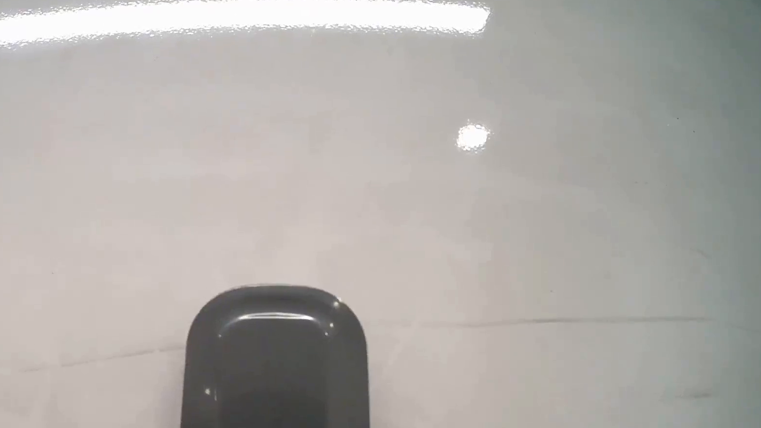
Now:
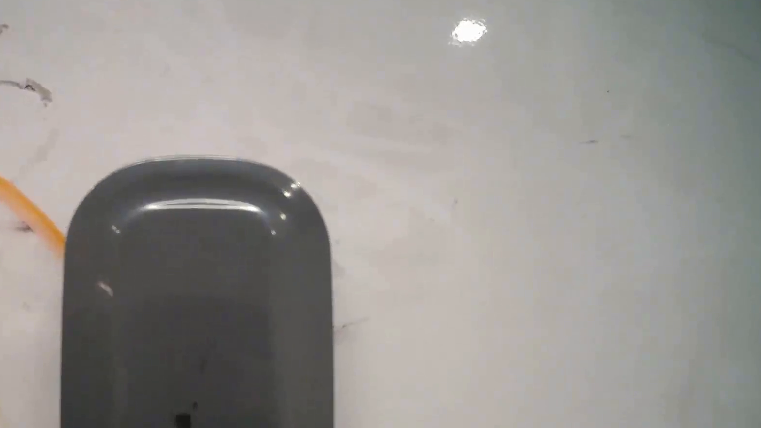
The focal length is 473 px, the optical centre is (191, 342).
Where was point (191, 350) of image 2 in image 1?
moved
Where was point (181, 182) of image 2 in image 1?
out of view
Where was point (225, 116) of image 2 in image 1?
out of view
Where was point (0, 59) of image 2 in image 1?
out of view
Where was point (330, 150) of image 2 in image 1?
out of view
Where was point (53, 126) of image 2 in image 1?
out of view
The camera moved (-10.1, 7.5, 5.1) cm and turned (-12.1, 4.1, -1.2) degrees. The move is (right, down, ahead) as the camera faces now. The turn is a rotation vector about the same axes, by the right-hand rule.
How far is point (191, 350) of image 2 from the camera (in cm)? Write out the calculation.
In image 1: it moved, so can't triangulate
Estimated depth: about 10.3 cm
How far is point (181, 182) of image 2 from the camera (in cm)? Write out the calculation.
In image 1: out of view, so can't triangulate
Estimated depth: about 10.7 cm
